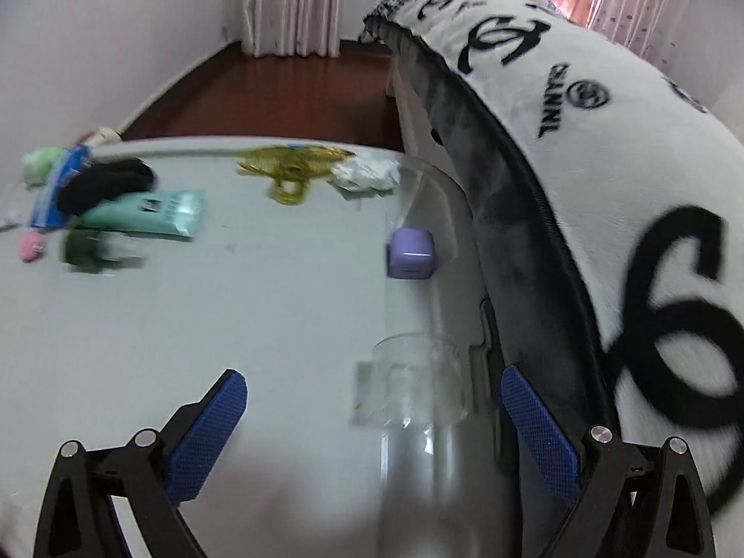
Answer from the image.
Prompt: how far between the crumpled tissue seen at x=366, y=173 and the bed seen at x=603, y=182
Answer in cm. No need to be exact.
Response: 18cm

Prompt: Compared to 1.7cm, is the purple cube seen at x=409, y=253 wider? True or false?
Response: True.

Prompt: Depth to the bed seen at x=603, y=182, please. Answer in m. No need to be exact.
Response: 0.10m.

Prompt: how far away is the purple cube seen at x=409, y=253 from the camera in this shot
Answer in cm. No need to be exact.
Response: Somewhere near 22cm.

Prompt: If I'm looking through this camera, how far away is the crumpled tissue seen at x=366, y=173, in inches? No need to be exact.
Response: Around 10in.

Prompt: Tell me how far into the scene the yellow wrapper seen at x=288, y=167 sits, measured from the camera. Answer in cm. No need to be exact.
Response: 25cm or so.

